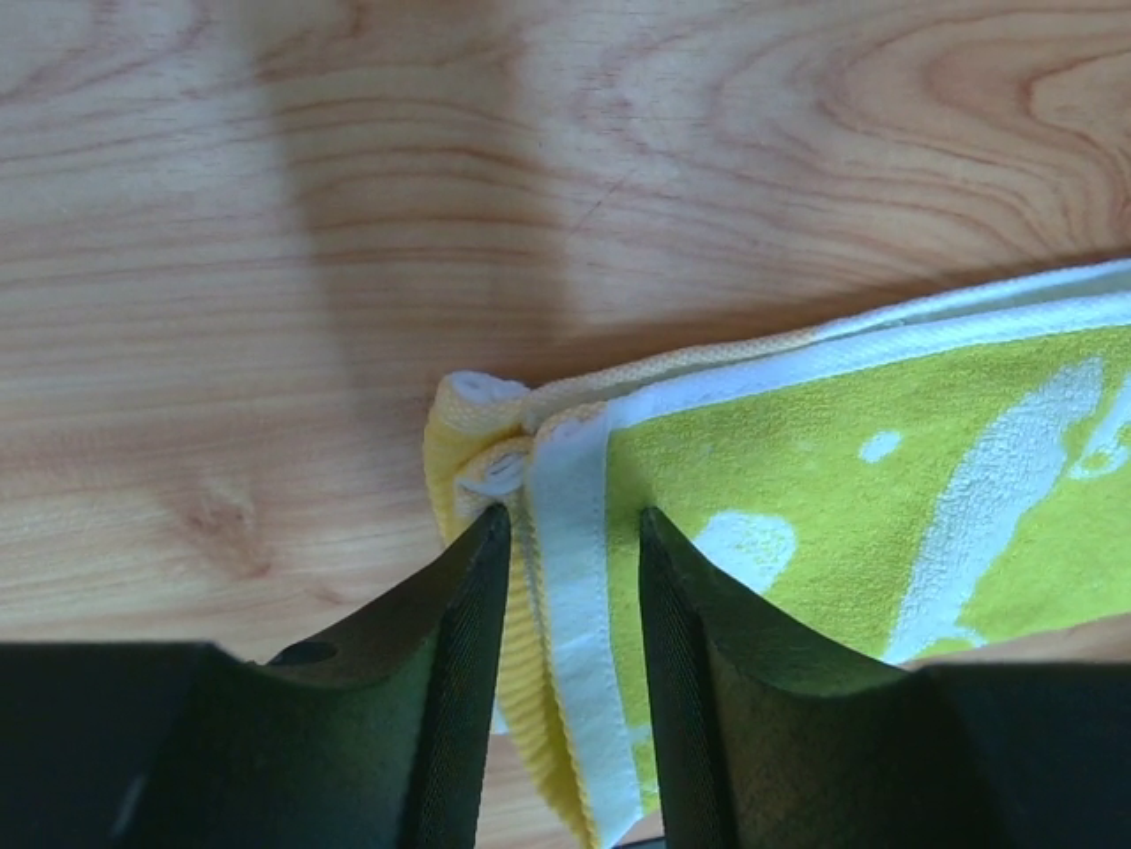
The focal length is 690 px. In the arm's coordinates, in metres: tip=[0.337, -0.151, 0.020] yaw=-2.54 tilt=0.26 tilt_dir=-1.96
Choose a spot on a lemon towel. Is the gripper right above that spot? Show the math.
Lemon towel: at (909, 473)
Where the gripper would land: (572, 524)
Error right in the image ≈ 0.080 m
Error up in the image ≈ 0.001 m
Image right, in the arm's axes = (cos(yaw), sin(yaw)) = (cos(-2.54), sin(-2.54)) = (-0.824, -0.566)
Image up, in the arm's axes = (-sin(yaw), cos(yaw)) = (0.566, -0.824)
Move = error right · image right + error up · image up = 0.080 · (-0.824, -0.566) + 0.001 · (0.566, -0.824) = (-0.065, -0.046) m
Target = tip + move = (0.337, -0.151) + (-0.065, -0.046) = (0.272, -0.197) m
Length of the move = √((-0.065)² + (-0.046)²) = 0.080 m
Lined up (within 0.02 m)? 0.080 ≥ 0.02, so no
